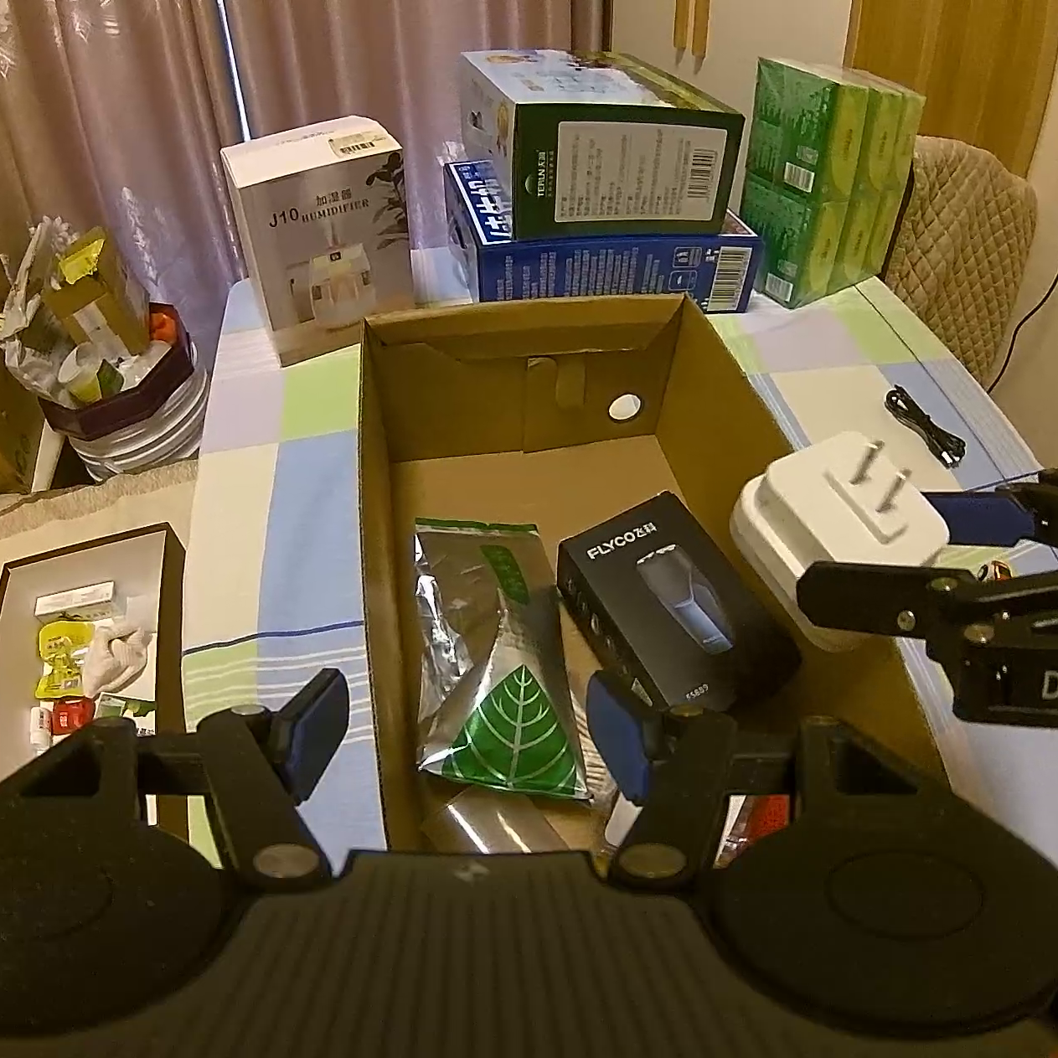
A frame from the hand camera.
(1) From the camera's view, to reach the foil leaf pouch, which way must the white humidifier carton at x=317, y=194 travel horizontally?
Solution: right
(2) Which horizontal direction in the frame leads the white humidifier carton at x=317, y=194 to the cardboard box at x=591, y=141?
Solution: right
(3) Moving the blue carton at x=707, y=266 horizontally to reach the white humidifier carton at x=317, y=194: right or left?
Solution: left
(4) The cardboard box at x=591, y=141 is the goal; which way does the foil leaf pouch move relative to the camera: farther or closer?
Solution: farther
